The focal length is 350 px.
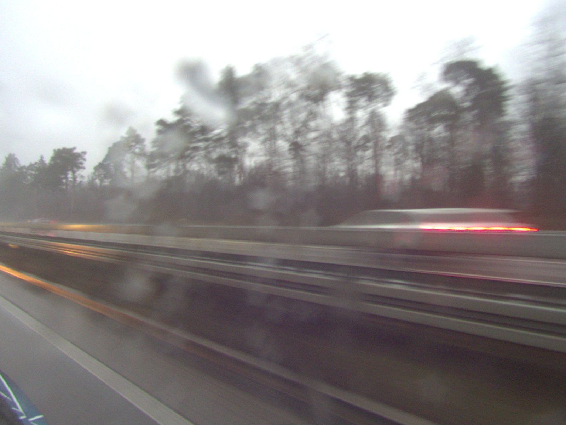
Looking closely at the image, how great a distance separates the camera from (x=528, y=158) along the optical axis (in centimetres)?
856

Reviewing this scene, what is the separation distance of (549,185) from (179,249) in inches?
337

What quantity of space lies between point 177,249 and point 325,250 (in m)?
4.10

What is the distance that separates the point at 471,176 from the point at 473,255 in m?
49.7

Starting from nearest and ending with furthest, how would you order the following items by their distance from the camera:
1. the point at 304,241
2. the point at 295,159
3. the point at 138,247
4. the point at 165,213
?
the point at 304,241, the point at 138,247, the point at 295,159, the point at 165,213

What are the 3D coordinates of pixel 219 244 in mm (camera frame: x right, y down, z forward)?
(-940, 463, 5271)

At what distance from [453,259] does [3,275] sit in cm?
1149

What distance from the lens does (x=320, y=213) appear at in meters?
36.2

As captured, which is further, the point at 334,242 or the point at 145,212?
the point at 145,212

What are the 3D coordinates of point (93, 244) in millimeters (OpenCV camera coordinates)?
(-4613, 769, 8646)

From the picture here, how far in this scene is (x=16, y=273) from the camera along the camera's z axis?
9521 millimetres

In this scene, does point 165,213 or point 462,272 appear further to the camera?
point 165,213

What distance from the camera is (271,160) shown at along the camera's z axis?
52.5 m

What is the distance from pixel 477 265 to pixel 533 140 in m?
7.04

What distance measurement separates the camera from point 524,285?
3.25 meters

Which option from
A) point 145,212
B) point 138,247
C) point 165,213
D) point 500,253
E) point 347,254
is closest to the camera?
point 500,253

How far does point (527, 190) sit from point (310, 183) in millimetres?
29142

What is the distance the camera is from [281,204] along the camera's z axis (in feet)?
133

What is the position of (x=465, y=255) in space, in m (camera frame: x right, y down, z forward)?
(1.63, 0.38, 3.13)

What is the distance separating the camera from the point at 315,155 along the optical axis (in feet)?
128

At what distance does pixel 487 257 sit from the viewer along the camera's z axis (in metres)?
2.99

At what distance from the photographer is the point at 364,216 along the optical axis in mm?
3703

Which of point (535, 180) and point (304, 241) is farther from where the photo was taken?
point (535, 180)
